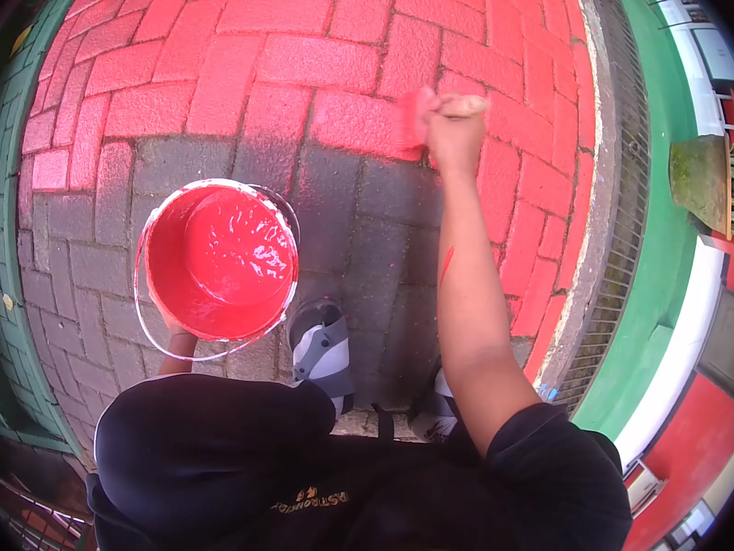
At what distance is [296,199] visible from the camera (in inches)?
17.21

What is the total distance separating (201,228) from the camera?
34.3 centimetres

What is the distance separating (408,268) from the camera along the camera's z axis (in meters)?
0.510

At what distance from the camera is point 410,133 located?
40.8cm

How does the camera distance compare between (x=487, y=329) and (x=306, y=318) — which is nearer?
(x=487, y=329)

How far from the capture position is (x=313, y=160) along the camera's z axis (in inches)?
16.75

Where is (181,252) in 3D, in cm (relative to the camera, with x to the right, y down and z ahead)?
(-26.1, -3.2, 33.6)

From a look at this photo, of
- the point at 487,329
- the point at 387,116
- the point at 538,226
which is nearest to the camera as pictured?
the point at 487,329

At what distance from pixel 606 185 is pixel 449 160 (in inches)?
26.92

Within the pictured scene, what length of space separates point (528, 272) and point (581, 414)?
85.9 cm

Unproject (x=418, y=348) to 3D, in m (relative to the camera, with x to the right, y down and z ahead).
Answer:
(0.106, 0.151, 0.565)

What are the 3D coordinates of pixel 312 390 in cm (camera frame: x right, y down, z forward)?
(-9.2, 19.6, 44.9)

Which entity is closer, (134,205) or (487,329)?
(487,329)

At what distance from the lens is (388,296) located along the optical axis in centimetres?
51.9

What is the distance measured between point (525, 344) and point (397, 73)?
2.245 feet

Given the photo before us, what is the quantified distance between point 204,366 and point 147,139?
18.10 inches

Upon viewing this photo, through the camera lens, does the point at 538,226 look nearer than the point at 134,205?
No

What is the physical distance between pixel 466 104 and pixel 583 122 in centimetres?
55.9

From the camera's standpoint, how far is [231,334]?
0.976ft

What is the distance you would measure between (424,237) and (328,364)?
284 mm

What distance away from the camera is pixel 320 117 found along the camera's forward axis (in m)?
0.406

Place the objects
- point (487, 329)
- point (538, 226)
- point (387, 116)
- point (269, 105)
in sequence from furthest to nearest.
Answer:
point (538, 226) → point (387, 116) → point (269, 105) → point (487, 329)

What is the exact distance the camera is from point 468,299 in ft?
1.013
